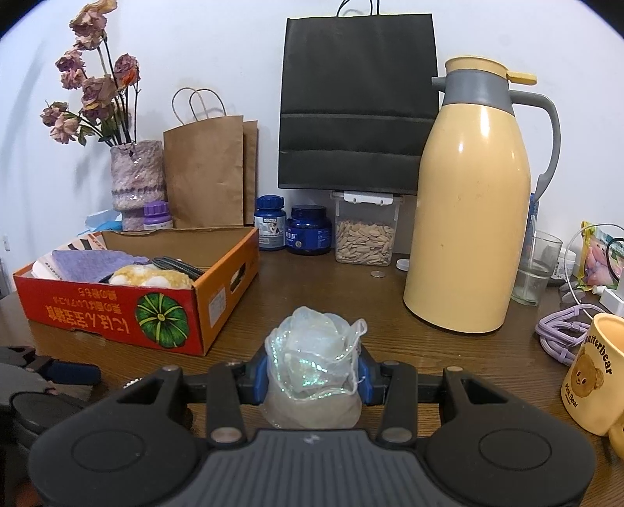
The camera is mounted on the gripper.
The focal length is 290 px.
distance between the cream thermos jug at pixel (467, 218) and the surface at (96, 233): 0.58 meters
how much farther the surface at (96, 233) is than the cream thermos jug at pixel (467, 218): 0.17 meters
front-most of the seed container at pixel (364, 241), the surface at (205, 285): the surface at (205, 285)
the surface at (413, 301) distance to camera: 0.33 meters
